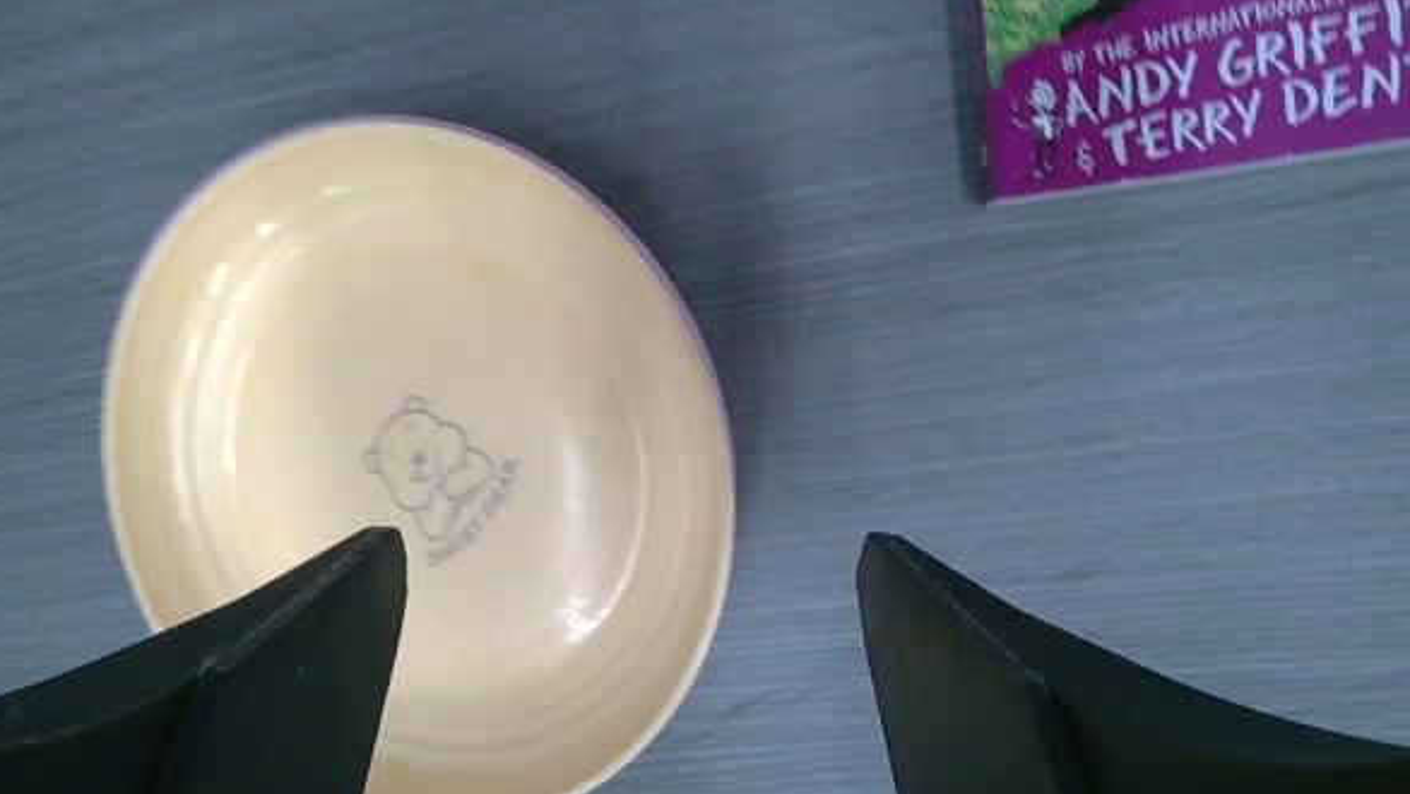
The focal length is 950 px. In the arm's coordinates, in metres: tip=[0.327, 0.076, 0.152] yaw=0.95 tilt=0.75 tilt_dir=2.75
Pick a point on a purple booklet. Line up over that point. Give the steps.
Purple booklet: pixel (1187, 15)
Where the gripper would land: (713, 448)
Error right in the image ≈ 0.108 m
Error up in the image ≈ 0.107 m
Image right, in the arm's axes = (cos(yaw), sin(yaw)) = (cos(0.95), sin(0.95)) = (0.582, 0.813)
Image up, in the arm's axes = (-sin(yaw), cos(yaw)) = (-0.813, 0.582)
Move = error right * image right + error up * image up = 0.108 * (0.582, 0.813) + 0.107 * (-0.813, 0.582) = (-0.024, 0.150) m
Target = tip + move = (0.327, 0.076) + (-0.024, 0.150) = (0.303, 0.226) m
Length of the move = sqrt((-0.024)^2 + 0.150^2) = 0.152 m
Lined up before the move (within 0.02 m)? 0.152 >= 0.02, so no
